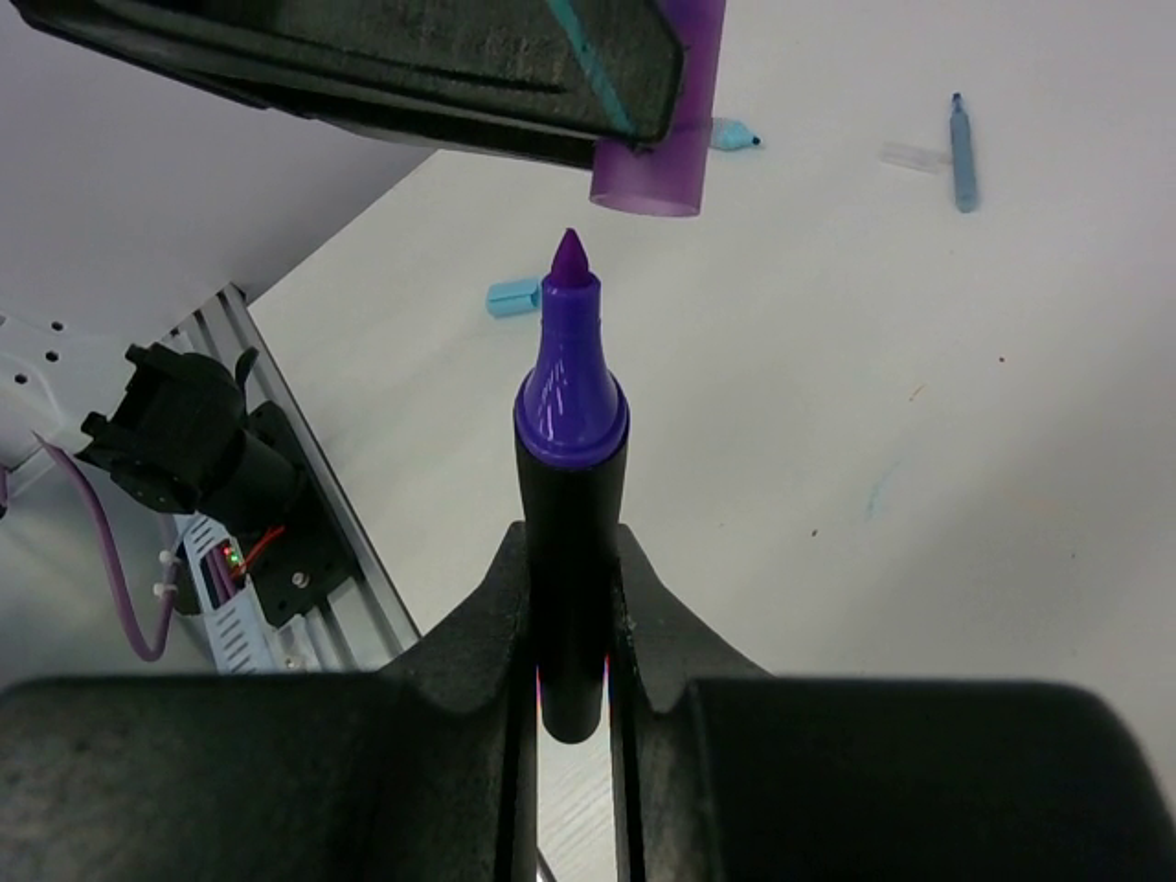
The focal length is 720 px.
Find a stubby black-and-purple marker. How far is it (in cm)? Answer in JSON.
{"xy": [570, 405], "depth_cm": 9.6}
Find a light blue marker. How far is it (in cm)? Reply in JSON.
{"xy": [961, 127], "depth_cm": 45.7}
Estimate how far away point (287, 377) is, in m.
0.609
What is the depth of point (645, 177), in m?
0.095
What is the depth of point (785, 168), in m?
0.507
